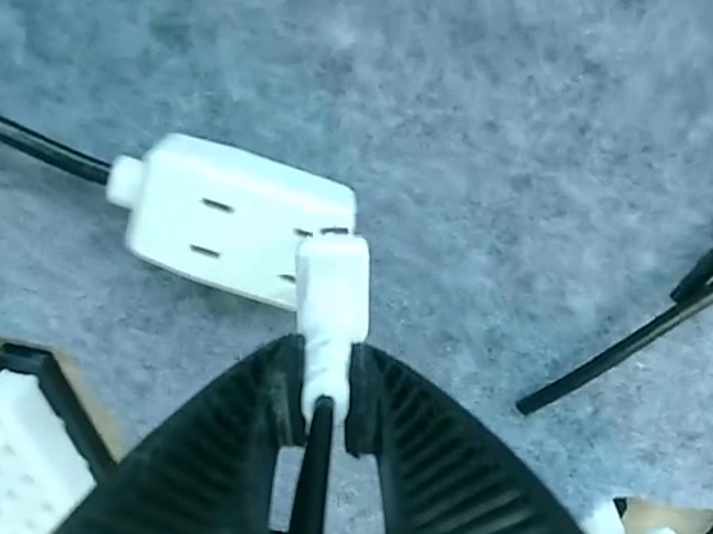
Distance (the white rectangular outlet socket block at 232,223, the white two-prong plug at 333,275): 33 millimeters
less depth (the white two-prong plug at 333,275 vs the point at 35,63): the white two-prong plug at 333,275
line length the point at 147,11 to the point at 390,403: 104 millimeters
more distant: the point at 390,403 or the point at 480,170: the point at 480,170
the white rectangular outlet socket block at 232,223 camera distance: 157 millimeters
